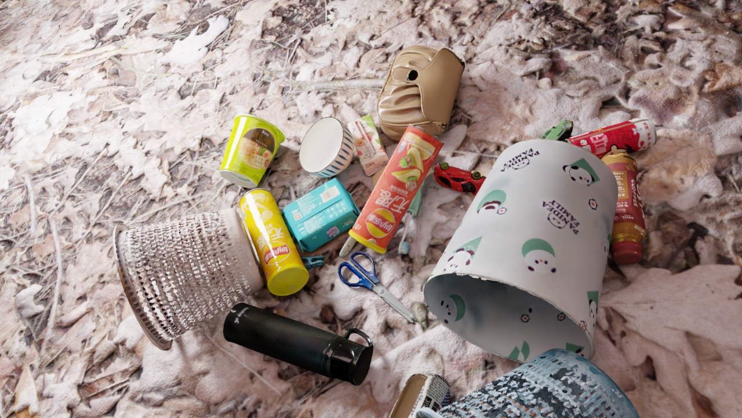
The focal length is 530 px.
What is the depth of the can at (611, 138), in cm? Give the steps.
Opposite edges: (570, 143), (652, 122)
Physical span across the view ≈ 14.1 cm
Apparent span = √((652 − 570)² + (143 − 122)²) = 85 px
Depth = focal length × physical span ÷ apparent span = 530 × 14.1 ÷ 85 = 87.9 cm
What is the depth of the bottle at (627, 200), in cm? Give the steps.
Opposite edges: (619, 149), (630, 264)
Physical span across the view ≈ 17.8 cm
Apparent span = √((630 − 619)² + (264 − 149)²) = 116 px
Depth = focal length × physical span ÷ apparent span = 530 × 17.8 ÷ 116 = 81.3 cm
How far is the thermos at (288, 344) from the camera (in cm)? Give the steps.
Opposite edges: (225, 318), (371, 361)
Physical span across the view ≈ 24.4 cm
Apparent span = √((371 − 225)² + (361 − 318)²) = 152 px
Depth = focal length × physical span ÷ apparent span = 530 × 24.4 ÷ 152 = 85.1 cm
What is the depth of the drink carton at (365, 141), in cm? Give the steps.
Opposite edges: (356, 119), (378, 172)
Physical span across the view ≈ 11.2 cm
Apparent span = √((378 − 356)² + (172 − 119)²) = 57 px
Depth = focal length × physical span ÷ apparent span = 530 × 11.2 ÷ 57 = 104.1 cm
